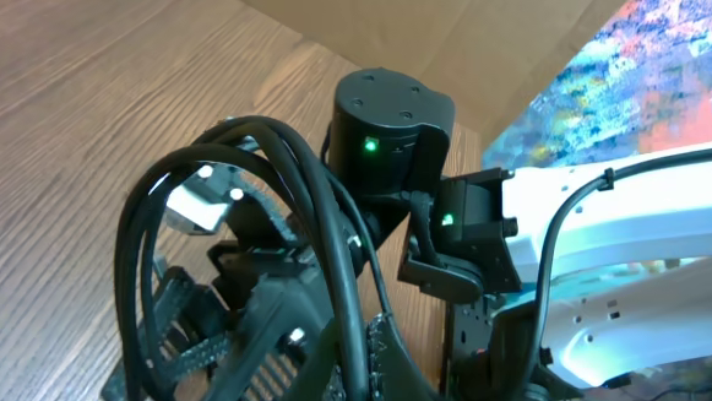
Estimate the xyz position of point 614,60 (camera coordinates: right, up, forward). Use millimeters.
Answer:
(456, 246, 685)

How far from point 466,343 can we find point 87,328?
0.402 m

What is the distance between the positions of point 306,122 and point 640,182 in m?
0.499

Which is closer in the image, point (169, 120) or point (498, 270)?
point (498, 270)

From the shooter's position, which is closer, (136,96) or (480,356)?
(480,356)

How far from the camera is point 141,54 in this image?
576mm

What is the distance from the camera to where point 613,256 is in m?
0.237

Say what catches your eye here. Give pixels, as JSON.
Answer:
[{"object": "cords", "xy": [326, 221]}]

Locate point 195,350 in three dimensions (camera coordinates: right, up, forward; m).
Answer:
(-0.094, -0.087, 0.234)

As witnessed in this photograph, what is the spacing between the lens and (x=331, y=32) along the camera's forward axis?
76.7 centimetres

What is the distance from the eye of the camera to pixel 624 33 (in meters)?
0.651

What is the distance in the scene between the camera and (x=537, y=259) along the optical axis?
0.242 m

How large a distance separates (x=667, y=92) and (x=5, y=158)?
984 mm

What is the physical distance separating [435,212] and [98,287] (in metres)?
0.329

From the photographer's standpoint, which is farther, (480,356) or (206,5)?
(206,5)

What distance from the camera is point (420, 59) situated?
0.764m

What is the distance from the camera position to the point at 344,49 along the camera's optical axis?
78.5 cm

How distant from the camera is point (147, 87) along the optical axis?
54.7 cm
